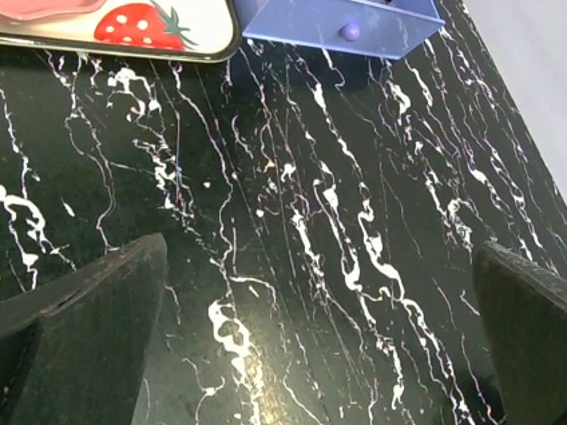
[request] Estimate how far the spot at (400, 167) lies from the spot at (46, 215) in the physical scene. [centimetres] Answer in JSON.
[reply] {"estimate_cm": 34.4}
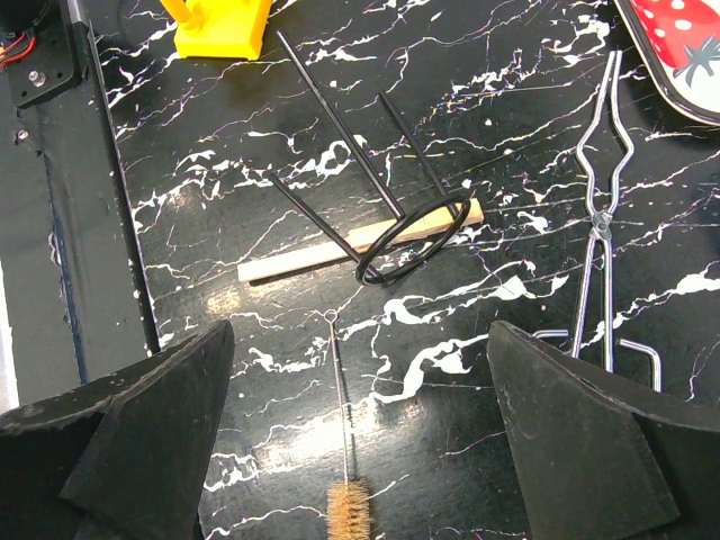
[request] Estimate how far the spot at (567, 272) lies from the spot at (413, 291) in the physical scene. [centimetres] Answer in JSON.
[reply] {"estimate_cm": 10.0}
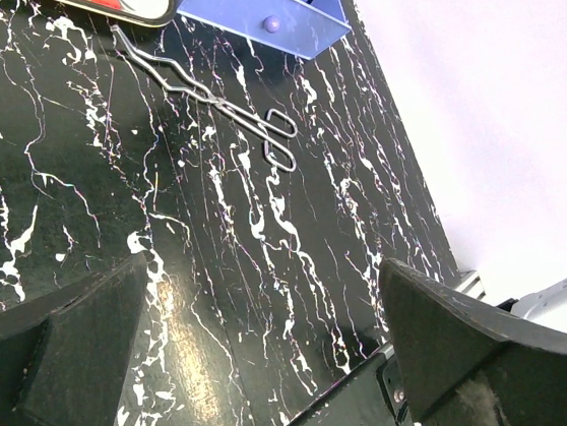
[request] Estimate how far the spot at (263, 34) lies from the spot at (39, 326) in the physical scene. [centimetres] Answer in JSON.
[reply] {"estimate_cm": 48.1}
